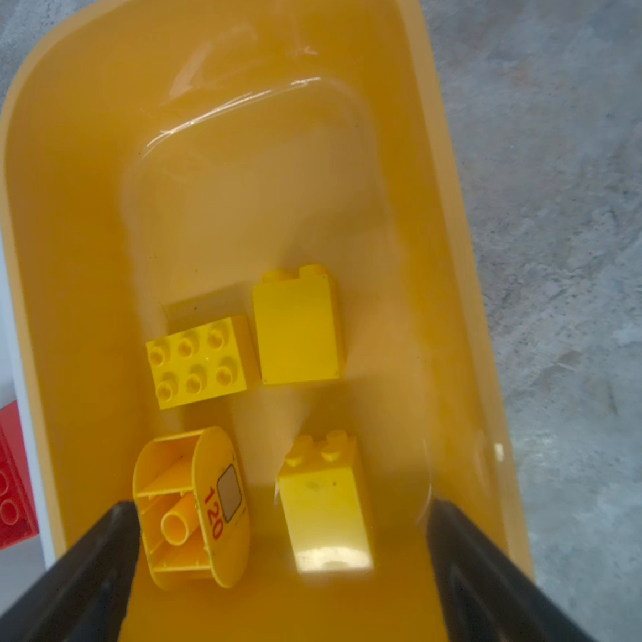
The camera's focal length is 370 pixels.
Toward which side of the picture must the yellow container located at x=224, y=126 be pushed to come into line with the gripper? Right.
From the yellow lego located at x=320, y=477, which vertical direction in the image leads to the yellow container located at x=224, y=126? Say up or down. Up.
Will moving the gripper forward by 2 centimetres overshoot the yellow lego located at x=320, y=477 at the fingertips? No.
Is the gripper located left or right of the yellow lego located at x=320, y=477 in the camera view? Left.
